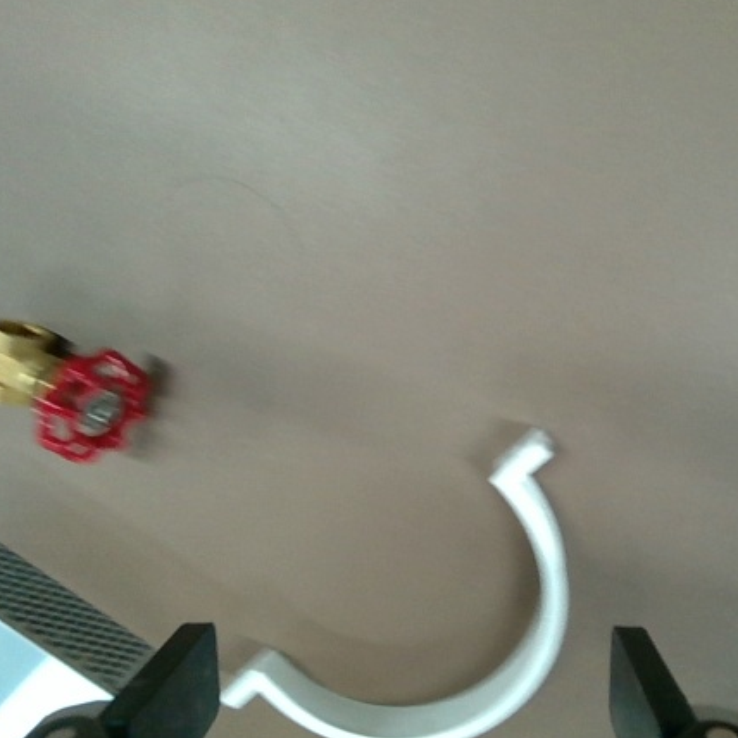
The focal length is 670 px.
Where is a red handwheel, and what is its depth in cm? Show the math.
Position in the image: (99, 394)
Edges: (58, 453), (126, 359)
Span in pixels = sqrt((126 - 58)^2 + (453 - 359)^2) = 116 px
Real span: about 4.8 cm
Distance = focal length * real span / span in pixels = 670 * 4.8 / 116 = 27.7 cm
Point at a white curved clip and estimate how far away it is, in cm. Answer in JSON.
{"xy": [437, 725], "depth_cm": 31.6}
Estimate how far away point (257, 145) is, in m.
0.285
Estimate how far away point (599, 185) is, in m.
0.275
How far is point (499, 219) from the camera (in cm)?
28.2
